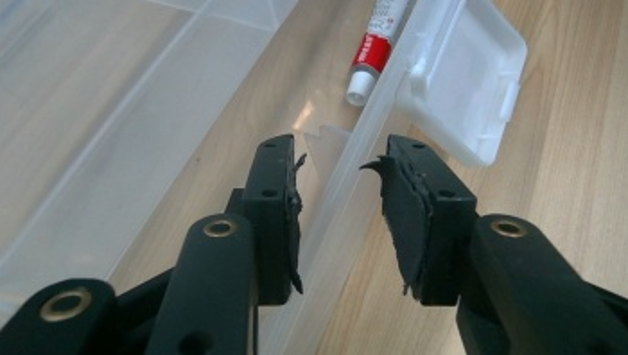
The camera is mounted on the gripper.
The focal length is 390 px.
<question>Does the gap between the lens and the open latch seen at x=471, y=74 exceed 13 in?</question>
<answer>no</answer>
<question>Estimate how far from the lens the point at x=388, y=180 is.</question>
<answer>0.11 m</answer>
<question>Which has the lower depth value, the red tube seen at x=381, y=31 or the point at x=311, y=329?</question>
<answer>the point at x=311, y=329</answer>
